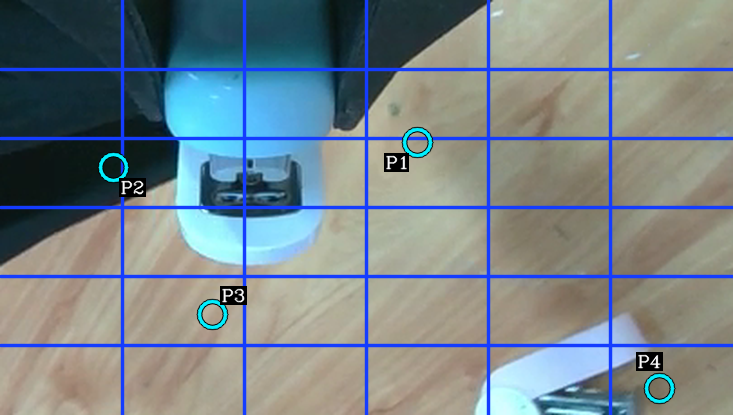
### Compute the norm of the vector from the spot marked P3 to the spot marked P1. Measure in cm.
16

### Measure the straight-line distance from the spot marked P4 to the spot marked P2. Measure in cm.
23

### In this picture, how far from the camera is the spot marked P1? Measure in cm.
35

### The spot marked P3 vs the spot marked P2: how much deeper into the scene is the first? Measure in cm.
26

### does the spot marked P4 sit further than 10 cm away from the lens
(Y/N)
Y

